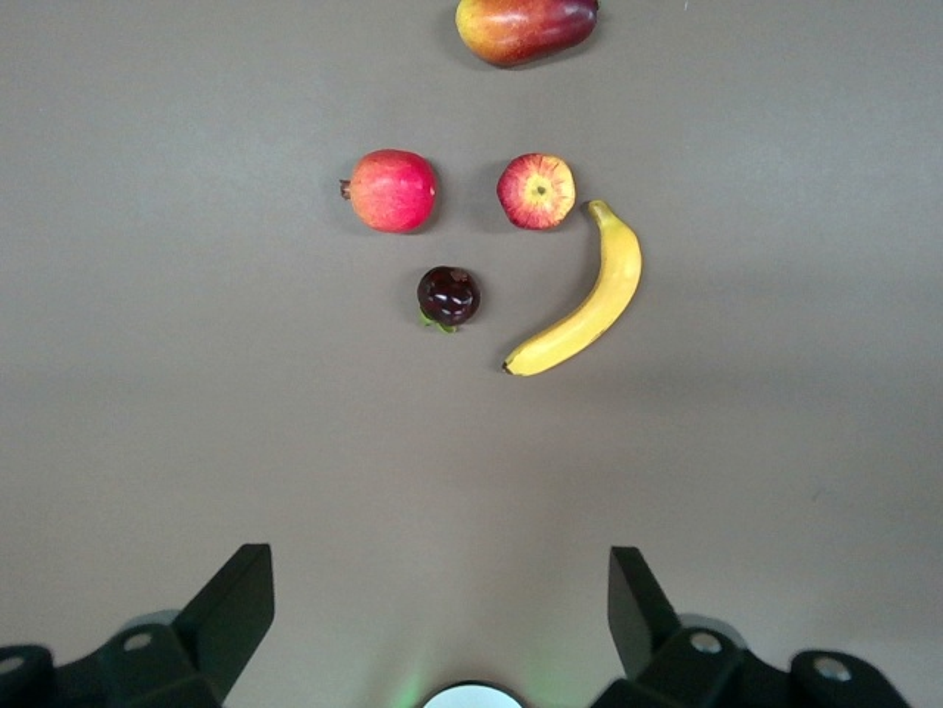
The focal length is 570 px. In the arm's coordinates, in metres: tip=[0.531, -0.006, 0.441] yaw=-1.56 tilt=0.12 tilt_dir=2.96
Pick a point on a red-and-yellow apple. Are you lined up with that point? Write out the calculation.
Red-and-yellow apple: at (535, 185)
Spot straight below the gripper: (476, 330)
Gap right in the image ~ 0.056 m
Gap up in the image ~ 0.140 m
Image right, in the arm's axes = (cos(yaw), sin(yaw)) = (cos(-1.56), sin(-1.56)) = (0.011, -1.000)
Image up, in the arm's axes = (-sin(yaw), cos(yaw)) = (1.000, 0.011)
Move = gap right * image right + gap up * image up = 0.056 * (0.011, -1.000) + 0.140 * (1.000, 0.011) = (0.141, -0.054) m
Goal = tip + move = (0.531, -0.006) + (0.141, -0.054) = (0.672, -0.060) m
Length of the move = sqrt(0.141**2 + (-0.054)**2) = 0.151 m
Lined up (within 0.02 m)? 0.151 >= 0.02, so no
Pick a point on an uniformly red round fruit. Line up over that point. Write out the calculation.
Uniformly red round fruit: at (391, 185)
Spot straight below the gripper: (476, 330)
Gap right in the image ~ -0.071 m
Gap up in the image ~ 0.143 m
Image right, in the arm's axes = (cos(yaw), sin(yaw)) = (cos(-1.56), sin(-1.56)) = (0.011, -1.000)
Image up, in the arm's axes = (-sin(yaw), cos(yaw)) = (1.000, 0.011)
Move = gap right * image right + gap up * image up = -0.071 * (0.011, -1.000) + 0.143 * (1.000, 0.011) = (0.142, 0.073) m
Goal = tip + move = (0.531, -0.006) + (0.142, 0.073) = (0.673, 0.067) m
Length of the move = sqrt(0.142**2 + 0.073**2) = 0.160 m
Already lined up (within 0.02 m)? 0.160 >= 0.02, so no
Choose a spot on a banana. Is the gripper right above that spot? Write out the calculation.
Banana: at (584, 325)
Spot straight below the gripper: (476, 330)
Gap right in the image ~ 0.106 m
Gap up in the image ~ 0.010 m
Image right, in the arm's axes = (cos(yaw), sin(yaw)) = (cos(-1.56), sin(-1.56)) = (0.011, -1.000)
Image up, in the arm's axes = (-sin(yaw), cos(yaw)) = (1.000, 0.011)
Move = gap right * image right + gap up * image up = 0.106 * (0.011, -1.000) + 0.010 * (1.000, 0.011) = (0.011, -0.106) m
Goal = tip + move = (0.531, -0.006) + (0.011, -0.106) = (0.542, -0.112) m
Length of the move = sqrt(0.011**2 + (-0.106)**2) = 0.107 m
Lined up (within 0.02 m)? 0.107 >= 0.02, so no
